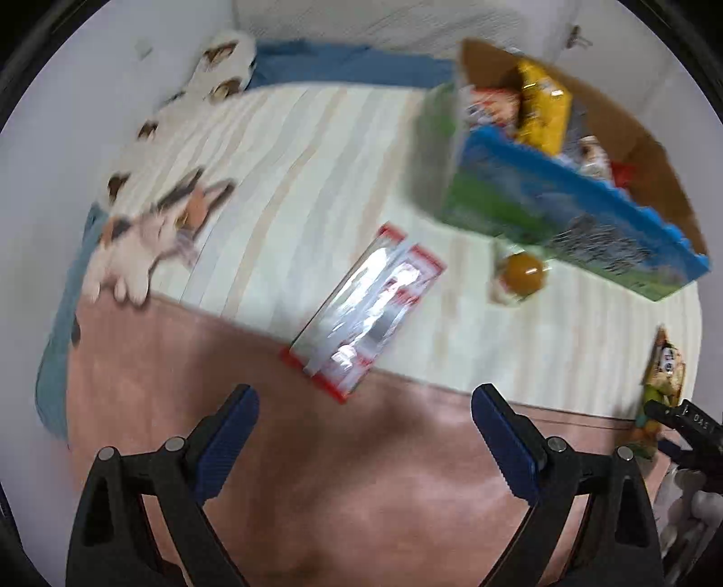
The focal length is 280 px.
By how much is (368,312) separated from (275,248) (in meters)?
0.085

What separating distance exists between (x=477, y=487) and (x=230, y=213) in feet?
0.985

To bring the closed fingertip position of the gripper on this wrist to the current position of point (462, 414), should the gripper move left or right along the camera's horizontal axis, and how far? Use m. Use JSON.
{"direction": "right", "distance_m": 0.073}

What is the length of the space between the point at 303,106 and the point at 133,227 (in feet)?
0.744

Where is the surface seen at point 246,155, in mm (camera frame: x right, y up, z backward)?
(-117, 150, -228)

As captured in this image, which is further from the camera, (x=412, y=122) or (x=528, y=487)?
(x=412, y=122)

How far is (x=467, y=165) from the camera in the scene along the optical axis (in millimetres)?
147

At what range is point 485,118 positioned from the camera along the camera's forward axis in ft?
0.751

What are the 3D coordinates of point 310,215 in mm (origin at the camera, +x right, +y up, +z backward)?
(-42, 71, -207)

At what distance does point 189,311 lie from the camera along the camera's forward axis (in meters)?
0.194

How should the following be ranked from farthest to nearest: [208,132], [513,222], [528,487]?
[208,132], [513,222], [528,487]

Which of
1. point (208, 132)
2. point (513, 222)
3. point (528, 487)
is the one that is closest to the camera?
point (528, 487)

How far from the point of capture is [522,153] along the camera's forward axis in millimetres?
123

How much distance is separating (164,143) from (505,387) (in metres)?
0.482

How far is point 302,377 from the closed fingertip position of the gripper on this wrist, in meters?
0.073

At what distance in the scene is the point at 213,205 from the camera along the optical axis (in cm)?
20.6

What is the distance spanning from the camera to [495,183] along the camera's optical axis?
0.153 metres

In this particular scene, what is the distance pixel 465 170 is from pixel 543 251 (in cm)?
10.9

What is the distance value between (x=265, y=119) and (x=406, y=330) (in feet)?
0.876

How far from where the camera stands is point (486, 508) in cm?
16.3

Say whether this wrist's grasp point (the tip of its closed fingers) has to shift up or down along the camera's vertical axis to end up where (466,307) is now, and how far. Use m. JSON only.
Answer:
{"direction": "up", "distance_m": 0.034}

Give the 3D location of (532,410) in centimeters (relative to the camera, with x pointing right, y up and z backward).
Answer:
(13.7, -8.5, -18.4)

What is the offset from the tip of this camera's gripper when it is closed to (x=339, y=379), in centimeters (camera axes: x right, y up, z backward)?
(-1.7, -1.6, -5.8)

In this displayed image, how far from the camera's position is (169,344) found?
0.620 feet

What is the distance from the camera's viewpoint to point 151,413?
6.89 inches

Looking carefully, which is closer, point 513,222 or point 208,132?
point 513,222
